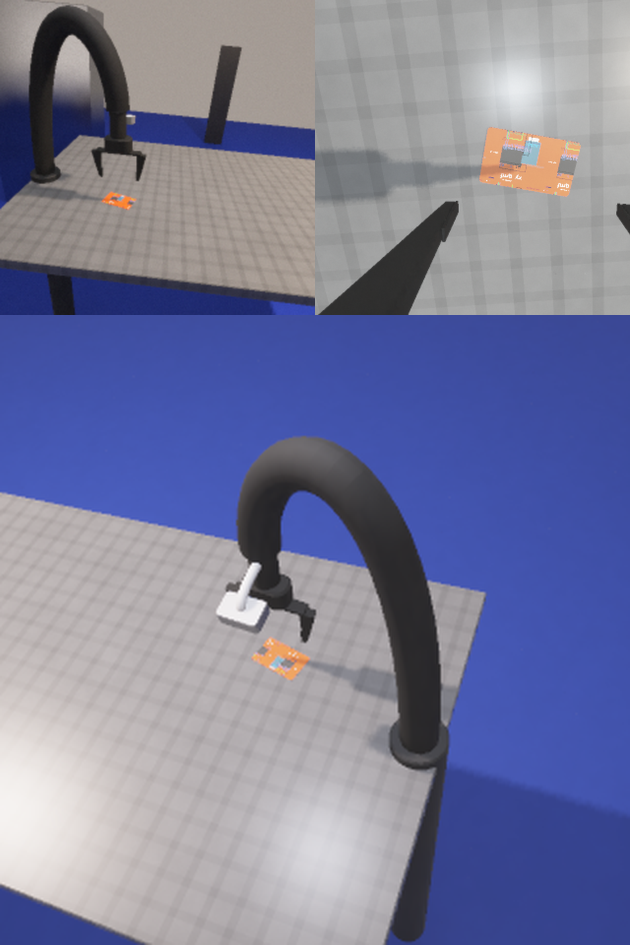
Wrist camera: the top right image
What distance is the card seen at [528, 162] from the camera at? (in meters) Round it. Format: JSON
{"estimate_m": 0.22}

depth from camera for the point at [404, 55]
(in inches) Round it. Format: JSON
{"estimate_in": 8}

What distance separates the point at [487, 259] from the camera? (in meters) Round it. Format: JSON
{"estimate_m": 0.26}

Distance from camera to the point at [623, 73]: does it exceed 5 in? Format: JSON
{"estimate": true}

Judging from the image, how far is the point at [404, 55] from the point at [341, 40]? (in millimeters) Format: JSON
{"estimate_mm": 54}

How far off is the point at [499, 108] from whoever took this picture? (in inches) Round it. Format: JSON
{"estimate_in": 8}

